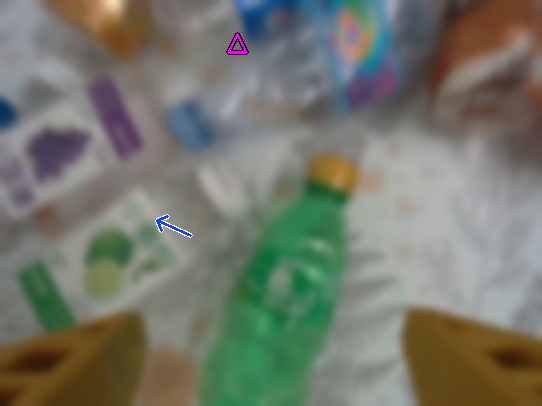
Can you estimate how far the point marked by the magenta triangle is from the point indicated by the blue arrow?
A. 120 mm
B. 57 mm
A. 120 mm
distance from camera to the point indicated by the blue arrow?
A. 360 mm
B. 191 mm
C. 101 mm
B. 191 mm
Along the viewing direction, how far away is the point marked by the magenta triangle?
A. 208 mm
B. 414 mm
A. 208 mm
